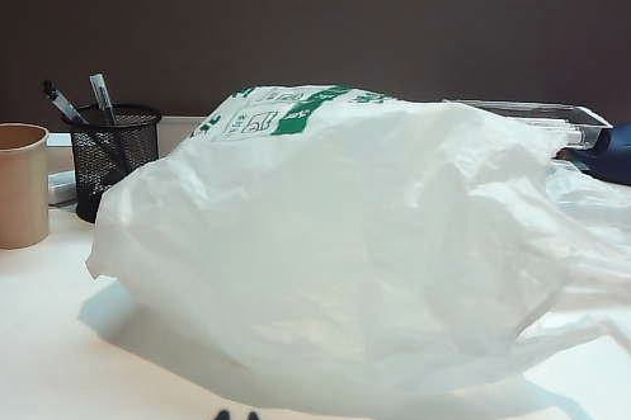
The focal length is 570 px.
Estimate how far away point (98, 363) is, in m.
0.371
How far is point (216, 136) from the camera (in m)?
0.372
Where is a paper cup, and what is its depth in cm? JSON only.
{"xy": [5, 183], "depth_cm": 47.2}
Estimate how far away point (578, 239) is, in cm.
26.1
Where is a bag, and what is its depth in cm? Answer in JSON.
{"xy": [384, 241], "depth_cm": 31.4}
